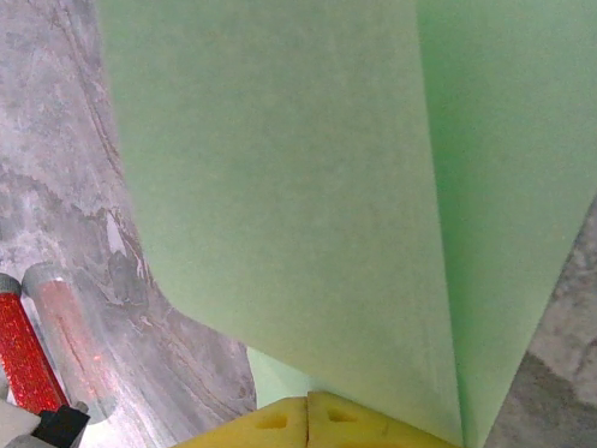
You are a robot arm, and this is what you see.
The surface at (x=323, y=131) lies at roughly 6.9 cm from the camera.
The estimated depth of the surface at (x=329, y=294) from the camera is 7.7 cm.
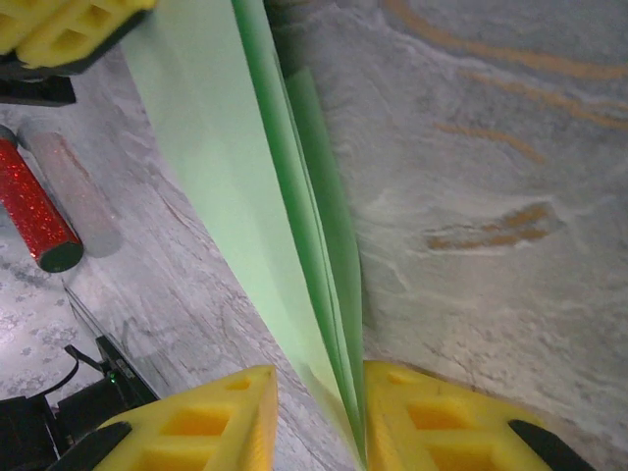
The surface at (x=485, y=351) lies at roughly 7.4 cm from the camera.
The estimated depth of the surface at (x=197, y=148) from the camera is 12.3 cm.
